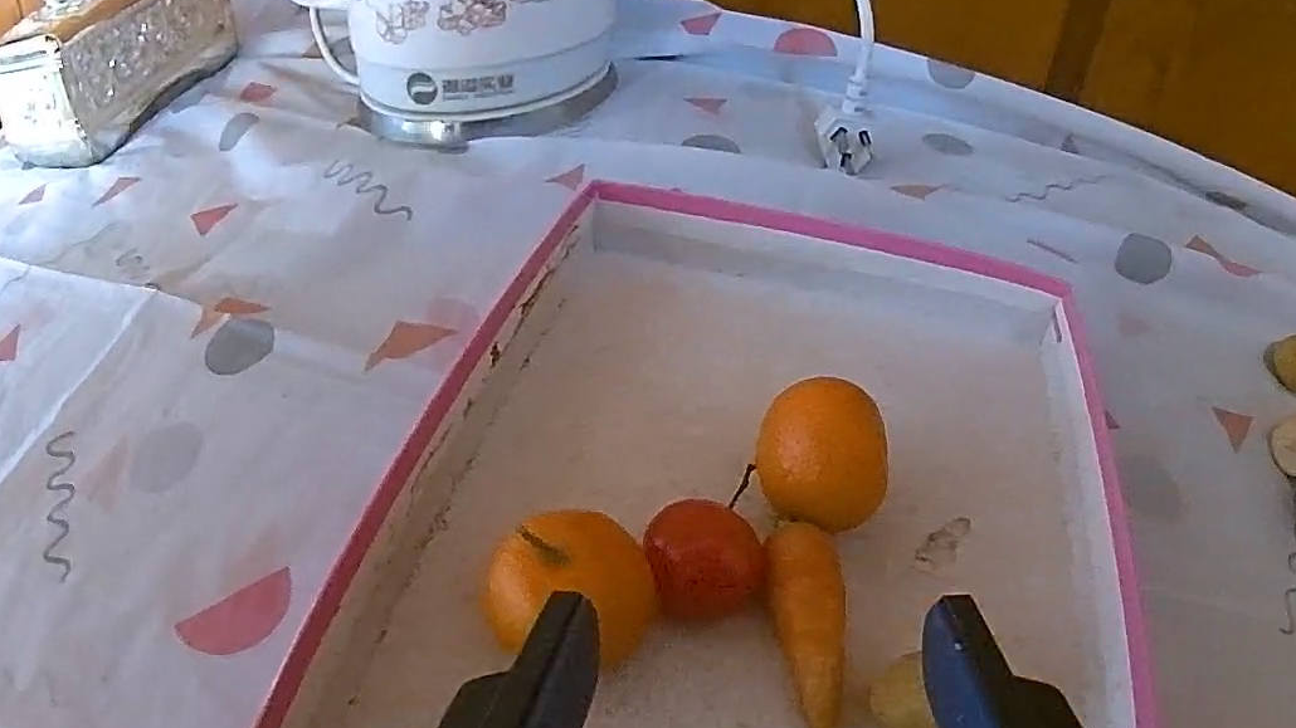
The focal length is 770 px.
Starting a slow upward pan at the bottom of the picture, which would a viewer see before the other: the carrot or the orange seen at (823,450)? the carrot
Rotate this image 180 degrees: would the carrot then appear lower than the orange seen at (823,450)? no
